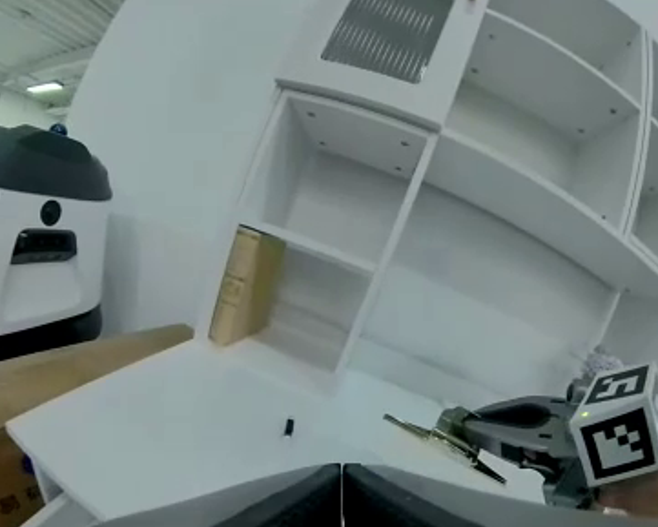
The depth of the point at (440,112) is 44.2 centimetres.
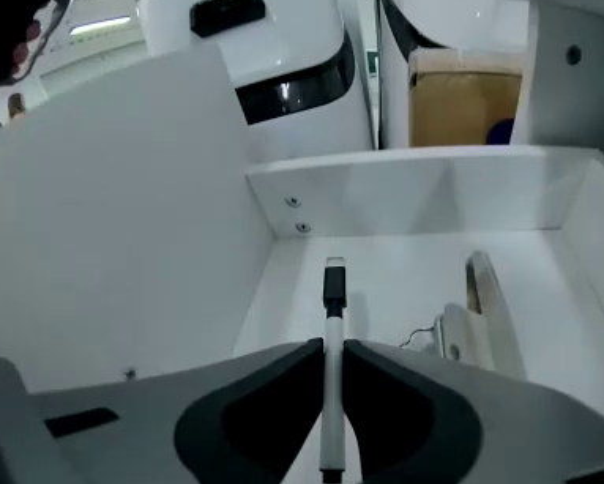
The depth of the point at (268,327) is 18.3 centimetres.
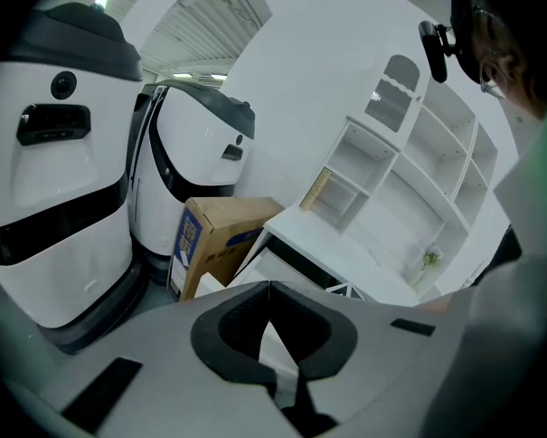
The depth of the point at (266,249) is 47.8 centimetres.
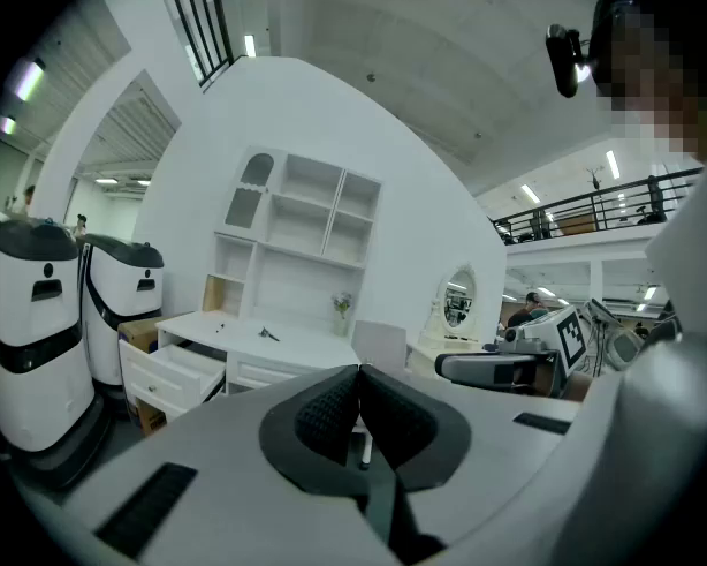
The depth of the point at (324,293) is 132.7 centimetres.
